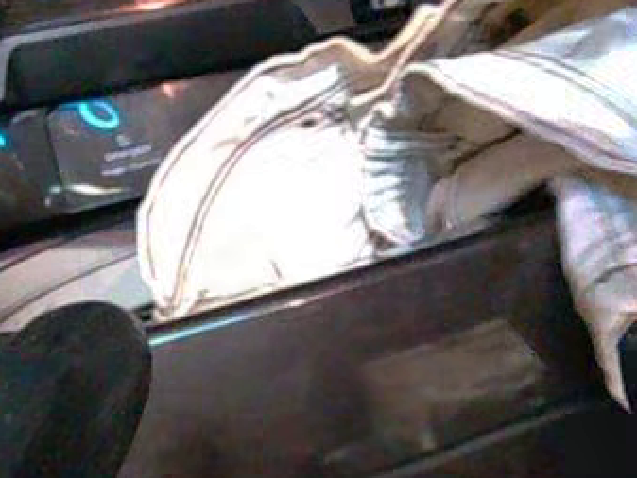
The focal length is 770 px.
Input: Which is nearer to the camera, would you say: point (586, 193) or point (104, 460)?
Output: Point (104, 460) is nearer.
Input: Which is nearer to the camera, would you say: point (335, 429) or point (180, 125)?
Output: Point (335, 429) is nearer.
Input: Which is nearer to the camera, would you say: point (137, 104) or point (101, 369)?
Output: Point (101, 369) is nearer.
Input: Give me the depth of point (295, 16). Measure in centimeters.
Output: That's 50.5 cm.
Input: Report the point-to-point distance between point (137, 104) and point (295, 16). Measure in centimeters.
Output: Just about 11.8 cm.
